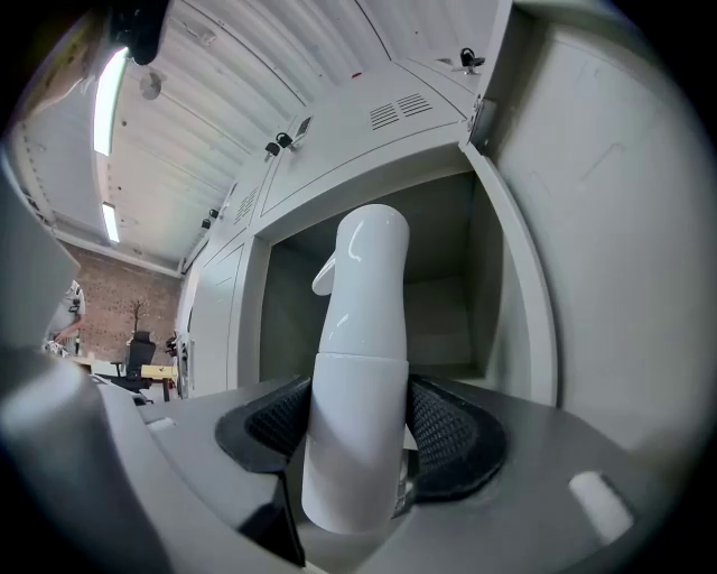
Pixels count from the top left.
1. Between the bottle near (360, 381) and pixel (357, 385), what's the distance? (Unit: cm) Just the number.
0.2
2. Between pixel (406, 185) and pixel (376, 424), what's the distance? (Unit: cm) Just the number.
17.1
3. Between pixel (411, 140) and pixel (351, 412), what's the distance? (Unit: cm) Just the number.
18.7
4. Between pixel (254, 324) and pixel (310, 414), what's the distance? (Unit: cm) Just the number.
14.2
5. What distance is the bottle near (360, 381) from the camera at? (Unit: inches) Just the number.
2.9
